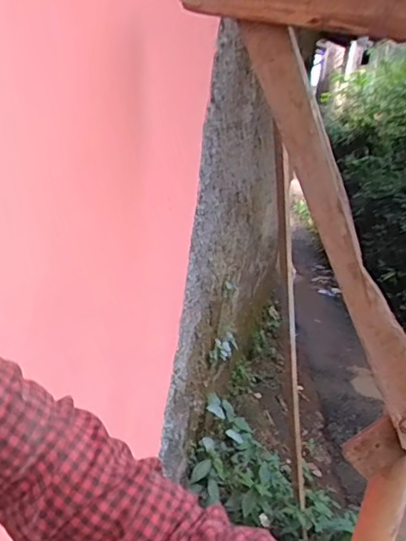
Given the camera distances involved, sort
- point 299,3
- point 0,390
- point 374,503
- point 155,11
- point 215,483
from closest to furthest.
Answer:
point 0,390
point 299,3
point 155,11
point 374,503
point 215,483

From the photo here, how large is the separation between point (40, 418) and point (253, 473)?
187.3 cm

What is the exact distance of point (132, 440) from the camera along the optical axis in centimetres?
115.4

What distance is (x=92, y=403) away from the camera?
1.04 meters

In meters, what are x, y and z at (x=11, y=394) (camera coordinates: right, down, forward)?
(-0.104, 0.067, 0.274)

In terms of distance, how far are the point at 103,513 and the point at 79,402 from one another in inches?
30.70

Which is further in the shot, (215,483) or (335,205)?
(215,483)

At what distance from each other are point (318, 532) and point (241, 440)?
16.65 inches

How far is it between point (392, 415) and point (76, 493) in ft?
1.51

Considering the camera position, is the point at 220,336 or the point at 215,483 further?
the point at 220,336

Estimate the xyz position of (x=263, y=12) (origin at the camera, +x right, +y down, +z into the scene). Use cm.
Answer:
(6.2, -26.4, 56.4)

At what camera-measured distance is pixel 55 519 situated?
0.885 feet

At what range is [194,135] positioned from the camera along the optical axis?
3.182ft

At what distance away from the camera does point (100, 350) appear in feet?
3.25

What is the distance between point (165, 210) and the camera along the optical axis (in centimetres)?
90.3

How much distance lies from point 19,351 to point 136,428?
1.175 ft

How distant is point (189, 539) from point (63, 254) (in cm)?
63.6

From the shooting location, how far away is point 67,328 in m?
0.93

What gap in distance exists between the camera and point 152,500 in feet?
0.97

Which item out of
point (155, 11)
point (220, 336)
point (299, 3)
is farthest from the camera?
point (220, 336)

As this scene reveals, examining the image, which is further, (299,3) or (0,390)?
(299,3)

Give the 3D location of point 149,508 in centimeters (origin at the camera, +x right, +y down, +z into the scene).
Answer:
(-3.2, 14.0, 29.2)

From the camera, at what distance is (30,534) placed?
267 millimetres
